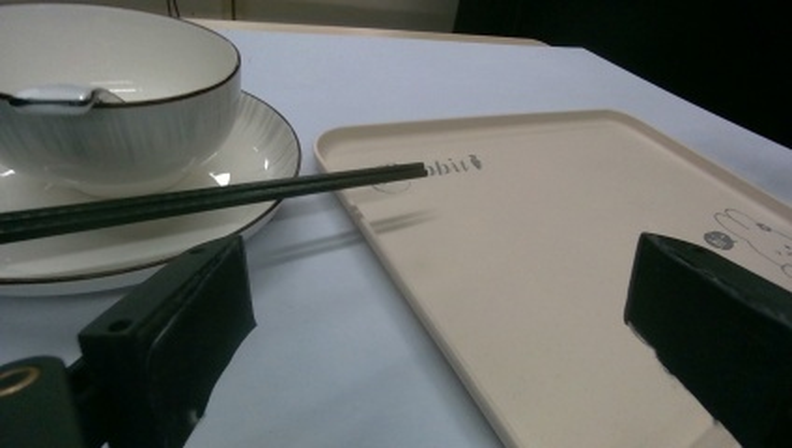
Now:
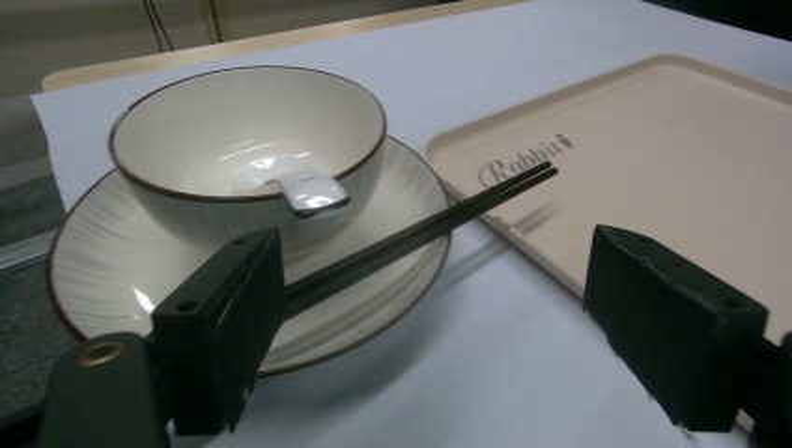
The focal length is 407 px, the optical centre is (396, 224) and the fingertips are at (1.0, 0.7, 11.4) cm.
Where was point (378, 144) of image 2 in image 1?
[211, 87]
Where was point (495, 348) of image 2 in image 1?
[294, 328]
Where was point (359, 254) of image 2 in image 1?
[145, 198]
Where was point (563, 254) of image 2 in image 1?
[412, 260]
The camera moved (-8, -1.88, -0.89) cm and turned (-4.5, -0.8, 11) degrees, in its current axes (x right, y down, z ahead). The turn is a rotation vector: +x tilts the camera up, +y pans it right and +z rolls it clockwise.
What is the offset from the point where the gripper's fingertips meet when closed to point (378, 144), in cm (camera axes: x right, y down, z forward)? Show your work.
Same point in image 1: (211, 87)
Lens distortion: small
Without the rotation = (211, 87) rotated by (4.5, 0.8, -11) degrees = (187, 90)
Disparity in x = 187 − 378 = -191 px
Pixels from centre = 187 − 396 = -209 px
Depth = (focal length × move right − pixels from centre × move ahead) ÷ disparity = (407 × (-8) − (-209) × (-0.89)) ÷ (-191) = (-3256 − 186.01) ÷ (-191) = -3442.01 ÷ (-191) = 18.0 cm
Right of the camera = (x − centre x) × depth ÷ focal length = (378 − 396) × 18.0 ÷ 407 = -0.8 cm
Down from the camera = (y − centre y) × depth ÷ focal length = (144 − 224) × 18.0 ÷ 407 = -3.5 cm
Offset = (right, down, depth) − fingertips = (-0.8, -3.5, 18.0) − (1.0, 0.7, 11.4) = (-1.8, -4.2, 6.6) cm
Between the fingers? no
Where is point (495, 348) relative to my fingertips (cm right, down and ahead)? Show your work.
Same point in image 1: (294, 328)
Lens distortion: small
Without the rotation = (294, 328) rotated by (4.5, 0.8, -11) degrees = (320, 311)
Disparity in x = 320 − 495 = -175 px
Pixels from centre = 320 − 396 = -76 px
Depth = (focal length × move right − pixels from centre × move ahead) ÷ disparity = (407 × (-8) − (-76) × (-0.89)) ÷ (-175) = (-3256 − 67.64) ÷ (-175) = -3323.64 ÷ (-175) = 19.0 cm
Right of the camera = (x − centre x) × depth ÷ focal length = (495 − 396) × 19.0 ÷ 407 = 4.6 cm
Down from the camera = (y − centre y) × depth ÷ focal length = (348 − 224) × 19.0 ÷ 407 = 5.8 cm
Offset = (right, down, depth) − fingertips = (4.6, 5.8, 19.0) − (1.0, 0.7, 11.4) = (3.6, 5.1, 7.6) cm
Between the fingers? no
